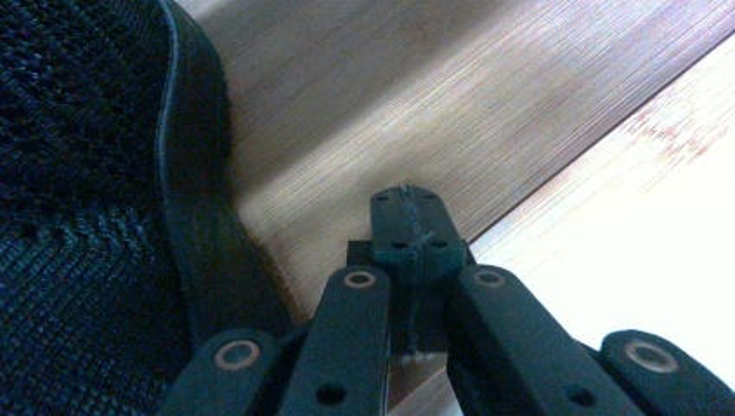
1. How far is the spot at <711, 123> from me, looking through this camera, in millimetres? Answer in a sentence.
The spot at <711, 123> lies at roughly 108 mm from the camera.
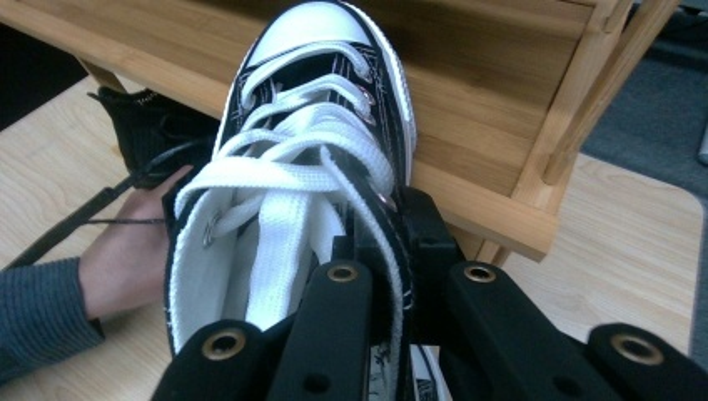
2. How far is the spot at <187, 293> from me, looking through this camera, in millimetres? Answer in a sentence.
The spot at <187, 293> lies at roughly 96 mm from the camera.
